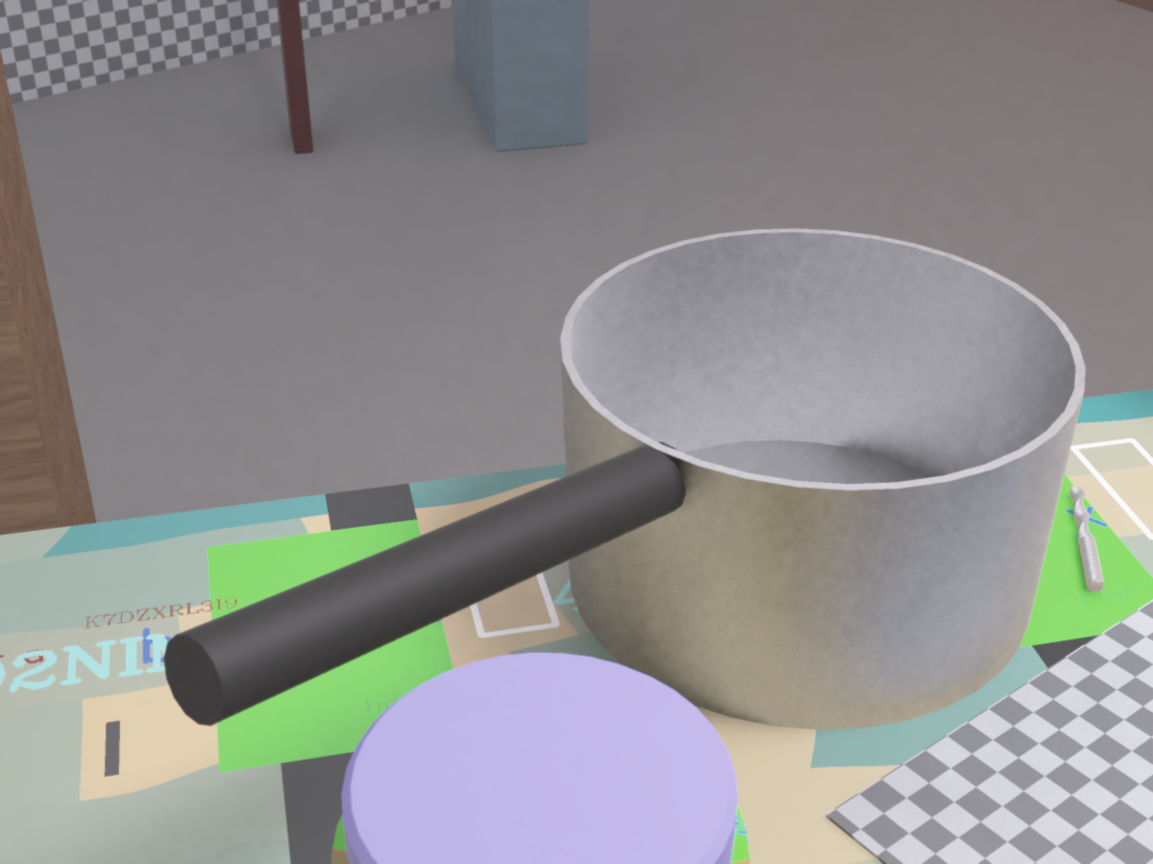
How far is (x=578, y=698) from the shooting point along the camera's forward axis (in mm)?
353

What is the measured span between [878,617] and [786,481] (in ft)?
0.190

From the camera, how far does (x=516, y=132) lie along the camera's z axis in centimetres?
286.7

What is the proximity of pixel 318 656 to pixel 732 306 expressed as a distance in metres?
0.283

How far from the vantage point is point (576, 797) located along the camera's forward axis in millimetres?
328

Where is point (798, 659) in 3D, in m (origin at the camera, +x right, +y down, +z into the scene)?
(0.069, 0.070, 0.493)

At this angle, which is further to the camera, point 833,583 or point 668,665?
point 668,665

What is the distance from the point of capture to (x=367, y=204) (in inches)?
106.22

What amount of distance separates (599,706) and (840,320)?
11.61 inches

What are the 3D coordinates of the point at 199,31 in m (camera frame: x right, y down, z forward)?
(-0.764, -0.813, 3.240)

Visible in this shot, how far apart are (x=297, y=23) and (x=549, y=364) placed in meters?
0.897

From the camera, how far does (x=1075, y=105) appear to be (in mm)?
3072

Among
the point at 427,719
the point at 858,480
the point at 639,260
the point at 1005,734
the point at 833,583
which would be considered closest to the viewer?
the point at 427,719

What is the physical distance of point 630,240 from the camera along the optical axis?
101.63 inches

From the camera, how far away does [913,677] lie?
50.1 cm

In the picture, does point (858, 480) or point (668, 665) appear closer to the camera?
point (668, 665)

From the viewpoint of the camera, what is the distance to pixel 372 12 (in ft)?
11.338

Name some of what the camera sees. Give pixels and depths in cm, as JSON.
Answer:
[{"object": "pot", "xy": [734, 545], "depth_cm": 47.5}]
